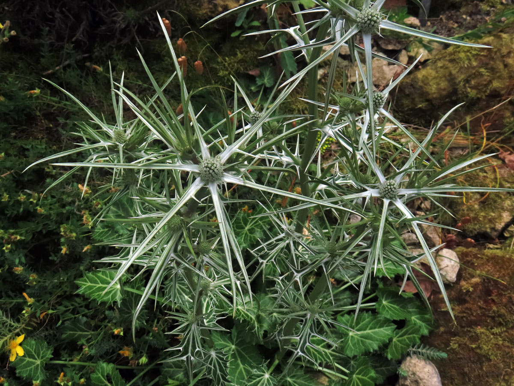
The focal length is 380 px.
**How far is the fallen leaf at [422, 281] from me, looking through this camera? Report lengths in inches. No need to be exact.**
20

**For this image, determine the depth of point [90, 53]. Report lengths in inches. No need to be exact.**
23

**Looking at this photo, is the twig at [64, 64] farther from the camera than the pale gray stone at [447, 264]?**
yes

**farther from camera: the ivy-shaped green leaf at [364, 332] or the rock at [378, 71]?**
rock

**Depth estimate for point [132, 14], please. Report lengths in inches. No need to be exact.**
22

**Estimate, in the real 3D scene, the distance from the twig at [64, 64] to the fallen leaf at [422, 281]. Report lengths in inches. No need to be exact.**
24

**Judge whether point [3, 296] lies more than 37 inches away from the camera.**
no

